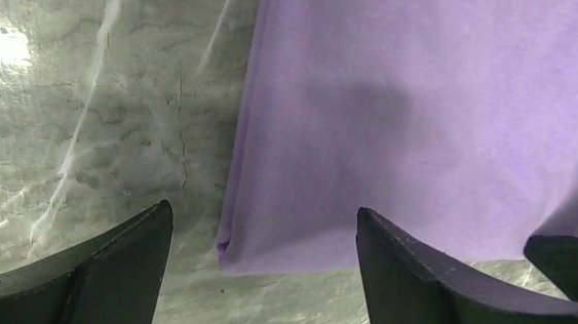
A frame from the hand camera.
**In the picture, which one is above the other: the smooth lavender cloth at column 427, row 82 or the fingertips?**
The smooth lavender cloth at column 427, row 82.

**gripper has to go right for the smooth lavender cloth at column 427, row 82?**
Yes.

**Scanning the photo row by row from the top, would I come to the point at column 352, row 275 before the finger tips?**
No.

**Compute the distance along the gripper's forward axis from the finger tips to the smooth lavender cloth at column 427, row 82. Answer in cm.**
Roughly 4.2 cm.

